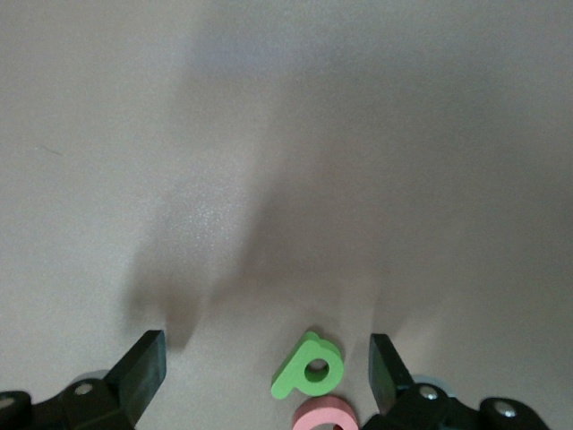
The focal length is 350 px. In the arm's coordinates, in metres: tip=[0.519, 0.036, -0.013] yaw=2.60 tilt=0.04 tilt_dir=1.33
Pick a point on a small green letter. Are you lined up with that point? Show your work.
Small green letter: pixel (293, 375)
Going straight down, the gripper lands at: (267, 350)
Error right in the image ≈ 0.013 m
Error up in the image ≈ -0.005 m
Image right, in the arm's axes = (cos(yaw), sin(yaw)) = (cos(2.60), sin(2.60)) = (-0.857, 0.516)
Image up, in the arm's axes = (-sin(yaw), cos(yaw)) = (-0.516, -0.857)
Move = error right · image right + error up · image up = 0.013 · (-0.857, 0.516) + (-0.005) · (-0.516, -0.857) = (-0.009, 0.011) m
Goal = tip + move = (0.519, 0.036) + (-0.009, 0.011) = (0.510, 0.047) m
Distance to move = √((-0.009)² + 0.011²) = 0.014 m
Lined up (within 0.02 m)? 0.014 < 0.02, so yes
